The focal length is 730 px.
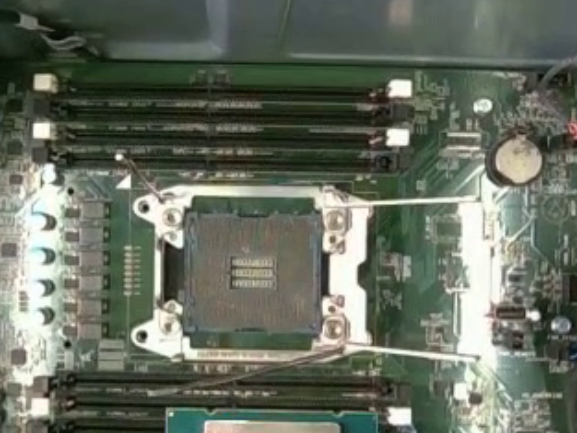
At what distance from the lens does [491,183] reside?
328 mm

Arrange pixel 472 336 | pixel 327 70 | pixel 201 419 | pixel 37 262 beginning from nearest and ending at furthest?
pixel 201 419 → pixel 472 336 → pixel 37 262 → pixel 327 70

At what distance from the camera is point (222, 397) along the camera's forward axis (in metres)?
0.312

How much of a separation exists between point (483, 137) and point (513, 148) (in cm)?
1.3

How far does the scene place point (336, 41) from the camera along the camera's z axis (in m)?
0.298

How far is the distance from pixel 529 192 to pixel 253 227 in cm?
12.2

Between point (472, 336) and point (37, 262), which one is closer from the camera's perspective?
point (472, 336)

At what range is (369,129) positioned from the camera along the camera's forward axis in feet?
1.058

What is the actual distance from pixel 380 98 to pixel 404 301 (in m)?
0.088

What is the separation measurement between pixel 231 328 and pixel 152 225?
5.6cm

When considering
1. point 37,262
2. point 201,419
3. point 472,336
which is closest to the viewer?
point 201,419

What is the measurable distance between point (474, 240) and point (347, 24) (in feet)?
0.362

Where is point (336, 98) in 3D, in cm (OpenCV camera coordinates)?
(2.0, -5.1, 32.2)

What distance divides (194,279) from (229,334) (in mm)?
29

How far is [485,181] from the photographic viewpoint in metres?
0.328

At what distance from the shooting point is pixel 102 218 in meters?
0.313

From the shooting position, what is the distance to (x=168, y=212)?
310mm

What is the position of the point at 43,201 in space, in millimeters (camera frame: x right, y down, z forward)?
(-107, -6, 313)

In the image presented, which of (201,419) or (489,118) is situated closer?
(201,419)

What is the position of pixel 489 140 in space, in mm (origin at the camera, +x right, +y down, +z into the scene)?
(87, -33, 329)

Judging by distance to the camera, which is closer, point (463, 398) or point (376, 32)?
point (376, 32)

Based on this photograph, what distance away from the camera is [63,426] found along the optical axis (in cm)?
29.9

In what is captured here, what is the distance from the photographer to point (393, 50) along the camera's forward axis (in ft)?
1.019
